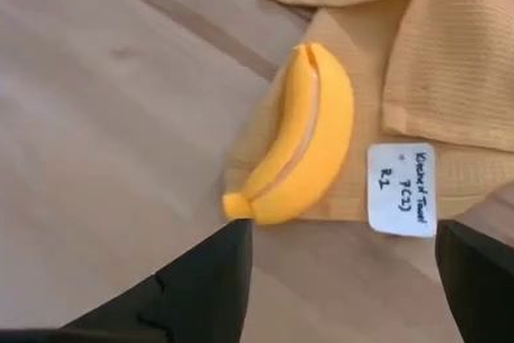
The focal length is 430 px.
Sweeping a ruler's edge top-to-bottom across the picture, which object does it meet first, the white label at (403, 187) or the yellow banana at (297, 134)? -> the yellow banana
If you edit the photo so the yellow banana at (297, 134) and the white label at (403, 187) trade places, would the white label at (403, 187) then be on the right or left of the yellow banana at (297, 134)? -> left
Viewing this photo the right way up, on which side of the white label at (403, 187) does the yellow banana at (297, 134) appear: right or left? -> left
